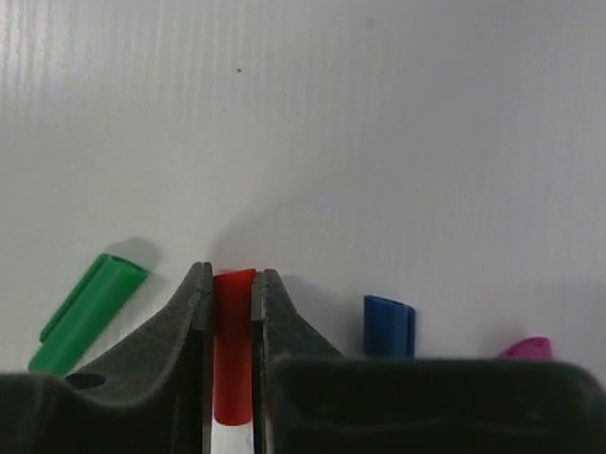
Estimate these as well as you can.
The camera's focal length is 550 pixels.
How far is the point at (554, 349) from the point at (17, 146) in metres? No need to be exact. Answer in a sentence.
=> I get 0.16 m.
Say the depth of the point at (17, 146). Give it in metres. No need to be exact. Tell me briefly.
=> 0.15 m, roughly.
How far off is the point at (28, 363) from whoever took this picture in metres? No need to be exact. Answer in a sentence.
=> It's 0.15 m away.
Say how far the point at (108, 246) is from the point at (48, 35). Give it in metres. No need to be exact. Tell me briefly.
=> Somewhere around 0.06 m.
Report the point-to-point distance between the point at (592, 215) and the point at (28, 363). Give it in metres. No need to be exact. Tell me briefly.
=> Estimated: 0.16 m.
